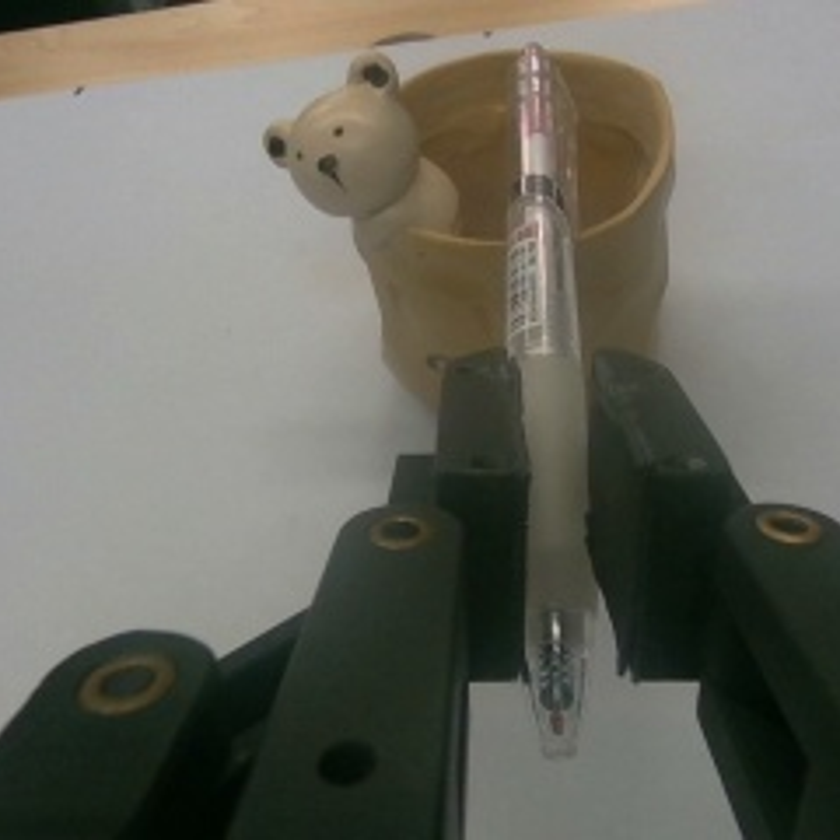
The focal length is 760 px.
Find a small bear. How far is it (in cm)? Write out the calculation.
Position in the image: (365, 180)
Edge pixels: (323, 95), (393, 232)
Apparent size = √((393 - 323)² + (232 - 95)²) = 154 px
True size ≈ 3.0 cm
Depth = focal length · true size / apparent size = 760 · 3.0 / 154 = 14.8 cm
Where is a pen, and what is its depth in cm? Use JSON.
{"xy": [551, 551], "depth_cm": 9.6}
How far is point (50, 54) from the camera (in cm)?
41.7
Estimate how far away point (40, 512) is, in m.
0.24
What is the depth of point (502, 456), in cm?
8.4
